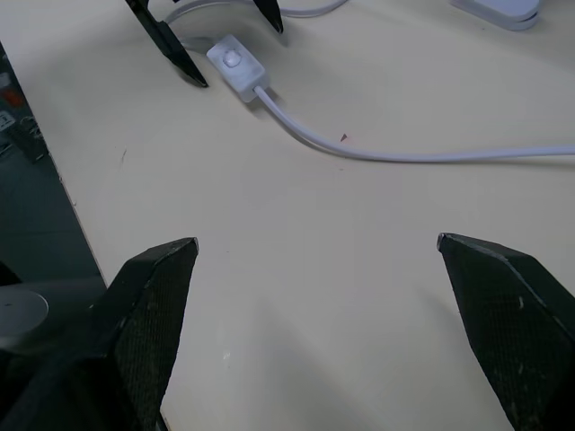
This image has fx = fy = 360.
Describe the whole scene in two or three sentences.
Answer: A pale tabletop fills most of the view, with a white cable running across it to a small inline box that has a round button. Two dark gripper fingers reach in from the lower corners, and black pointed pieces and a white rounded object sit near the top edge. A darker area with some clutter is visible past the table's left edge.
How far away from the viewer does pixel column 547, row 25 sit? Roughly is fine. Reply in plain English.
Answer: About 27 cm from the camera.
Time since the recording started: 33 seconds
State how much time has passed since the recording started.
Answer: 33 seconds
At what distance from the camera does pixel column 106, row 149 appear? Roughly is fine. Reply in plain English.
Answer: Roughly 27 cm.
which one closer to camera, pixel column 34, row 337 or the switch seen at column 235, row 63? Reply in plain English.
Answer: Going with the switch seen at column 235, row 63.
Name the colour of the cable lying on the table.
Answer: White
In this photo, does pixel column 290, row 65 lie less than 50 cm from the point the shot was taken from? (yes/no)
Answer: Yes.
